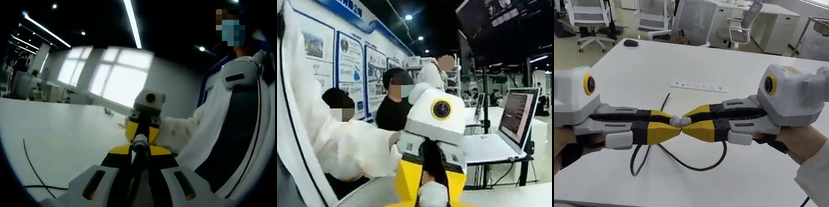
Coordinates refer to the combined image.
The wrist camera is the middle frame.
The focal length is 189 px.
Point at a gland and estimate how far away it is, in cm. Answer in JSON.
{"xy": [432, 198], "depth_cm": 12.2}
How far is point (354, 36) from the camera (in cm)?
237.5
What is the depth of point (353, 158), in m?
0.341
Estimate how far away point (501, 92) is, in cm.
469.4
